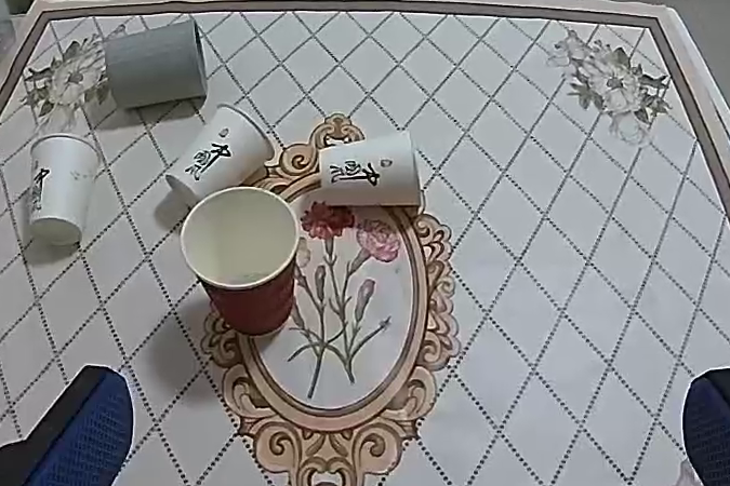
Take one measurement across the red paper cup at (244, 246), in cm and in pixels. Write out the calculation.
Real span ~ 11.5 cm
Endpoints: (213, 194), (288, 318)
Apparent span = sqrt((288 - 213)**2 + (318 - 194)**2) = 145 px
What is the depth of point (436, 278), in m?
0.590
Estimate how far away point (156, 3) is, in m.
0.830
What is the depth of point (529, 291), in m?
0.587
